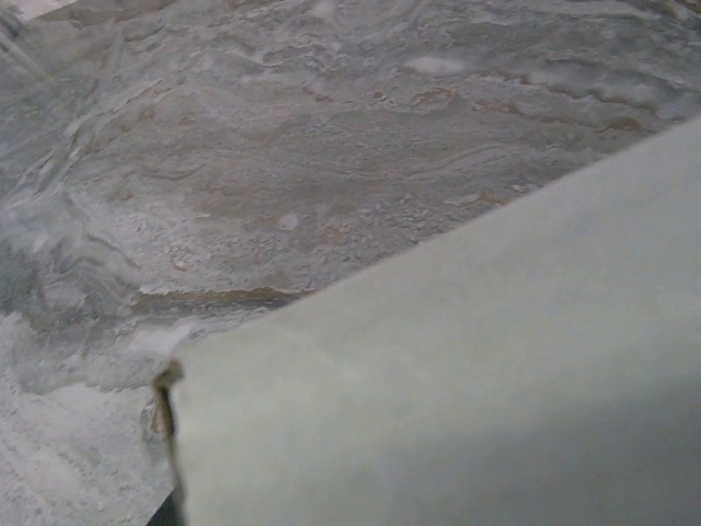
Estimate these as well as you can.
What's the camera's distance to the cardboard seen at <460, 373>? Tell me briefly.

The distance between the lens and the cardboard seen at <460, 373> is 14.6 centimeters.

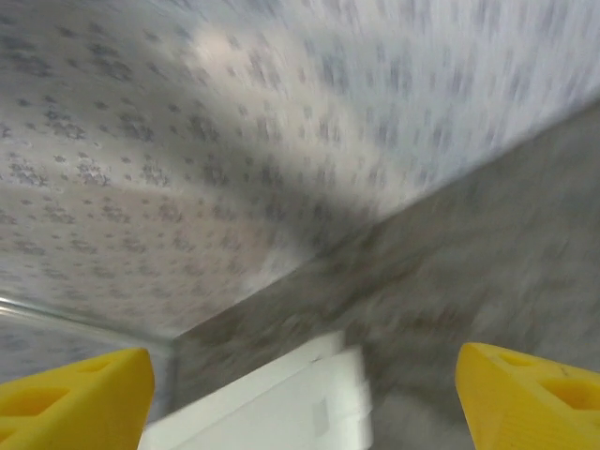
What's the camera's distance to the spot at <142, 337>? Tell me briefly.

The distance between the lens and the spot at <142, 337> is 92.7 centimeters.

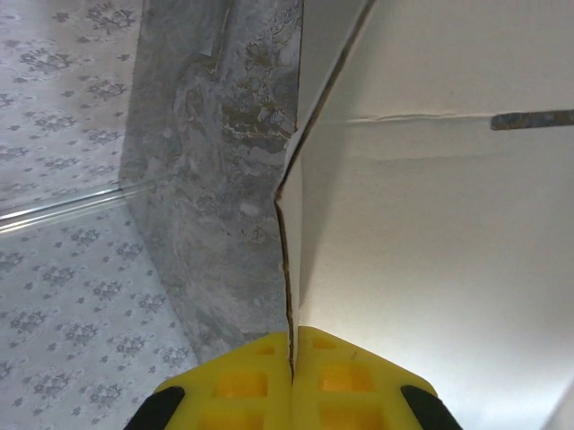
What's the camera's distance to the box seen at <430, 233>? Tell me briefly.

The distance between the lens and the box seen at <430, 233> is 14.7 centimeters.

